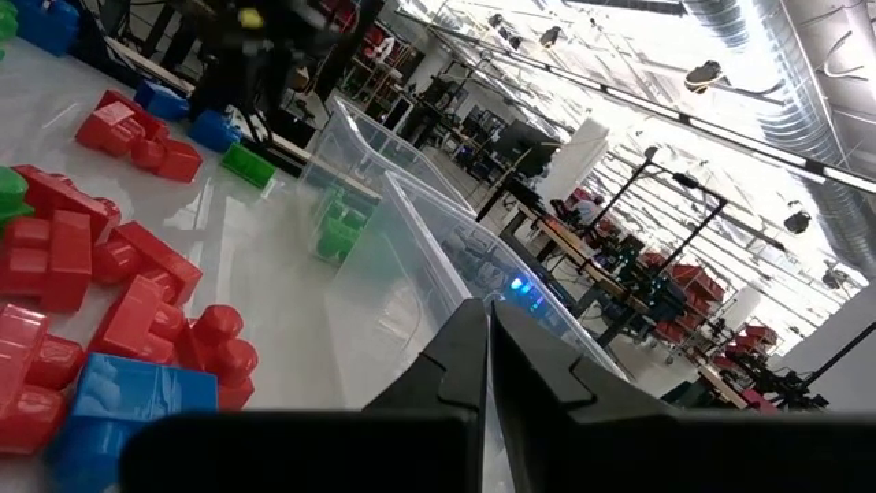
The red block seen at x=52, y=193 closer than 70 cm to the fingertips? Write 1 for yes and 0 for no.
1
